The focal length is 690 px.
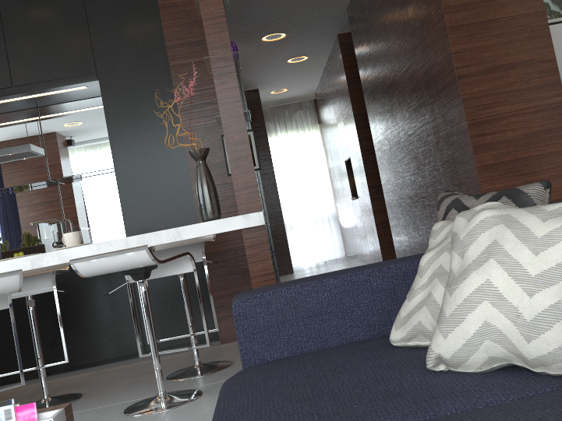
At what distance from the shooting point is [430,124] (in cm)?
426

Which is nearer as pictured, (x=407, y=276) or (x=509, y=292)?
(x=509, y=292)

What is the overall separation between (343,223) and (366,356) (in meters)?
8.43

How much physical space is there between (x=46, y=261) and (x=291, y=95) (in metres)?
7.59

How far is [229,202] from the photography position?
14.8 ft

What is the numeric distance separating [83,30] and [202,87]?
3.03ft

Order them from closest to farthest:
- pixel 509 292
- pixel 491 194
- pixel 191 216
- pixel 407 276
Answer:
pixel 509 292 < pixel 491 194 < pixel 407 276 < pixel 191 216

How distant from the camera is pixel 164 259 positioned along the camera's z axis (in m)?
3.02

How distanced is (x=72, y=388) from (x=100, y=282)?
809 millimetres

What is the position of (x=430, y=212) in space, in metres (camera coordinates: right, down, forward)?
(1.03, 0.01, 4.72)

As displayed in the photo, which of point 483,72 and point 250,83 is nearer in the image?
point 483,72

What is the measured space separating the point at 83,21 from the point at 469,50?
2609 millimetres

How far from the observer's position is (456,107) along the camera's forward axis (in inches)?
145

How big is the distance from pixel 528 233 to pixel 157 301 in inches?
139

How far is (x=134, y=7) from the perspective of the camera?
467 cm

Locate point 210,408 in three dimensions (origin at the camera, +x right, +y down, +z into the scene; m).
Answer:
(-0.29, 0.81, 2.89)

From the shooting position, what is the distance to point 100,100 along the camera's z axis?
5122mm

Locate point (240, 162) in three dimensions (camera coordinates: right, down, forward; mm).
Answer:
(-184, -221, 3137)

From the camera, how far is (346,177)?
874 centimetres

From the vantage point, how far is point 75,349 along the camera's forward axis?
4.61 metres

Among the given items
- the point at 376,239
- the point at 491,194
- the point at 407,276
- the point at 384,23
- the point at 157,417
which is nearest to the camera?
the point at 491,194

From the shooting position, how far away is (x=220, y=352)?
4.18 m

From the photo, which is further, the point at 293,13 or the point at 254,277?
the point at 293,13
